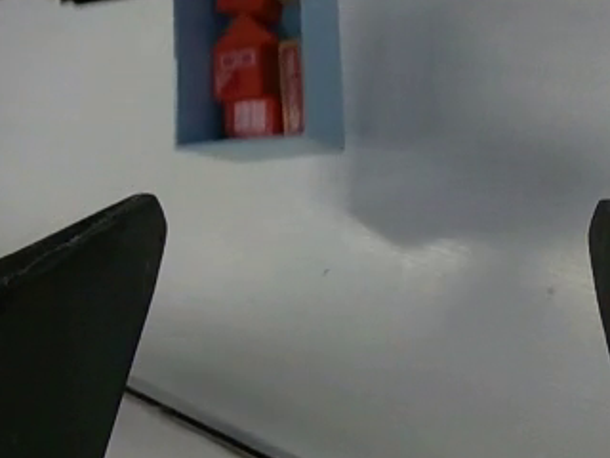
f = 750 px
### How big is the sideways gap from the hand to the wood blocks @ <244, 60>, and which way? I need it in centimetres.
8.2 centimetres to the left or so.

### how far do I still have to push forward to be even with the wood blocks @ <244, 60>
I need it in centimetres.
Approx. 20.8 centimetres.

